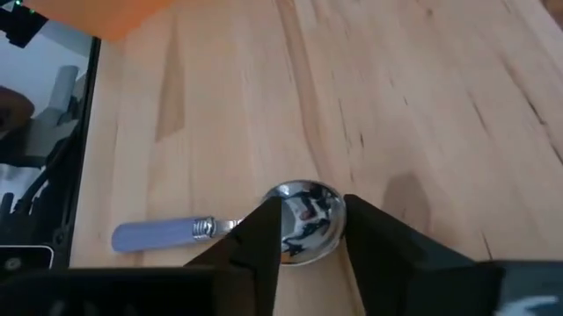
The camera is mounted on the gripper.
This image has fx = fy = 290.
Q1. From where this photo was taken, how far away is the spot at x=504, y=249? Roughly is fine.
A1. Around 87 mm

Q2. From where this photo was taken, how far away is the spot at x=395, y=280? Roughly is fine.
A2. Around 65 mm

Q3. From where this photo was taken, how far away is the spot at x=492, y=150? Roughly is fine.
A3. Around 96 mm

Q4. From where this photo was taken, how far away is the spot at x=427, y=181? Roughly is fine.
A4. Around 104 mm

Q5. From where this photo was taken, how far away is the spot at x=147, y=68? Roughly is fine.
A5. Around 241 mm

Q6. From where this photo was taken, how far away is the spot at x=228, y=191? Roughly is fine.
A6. Around 154 mm

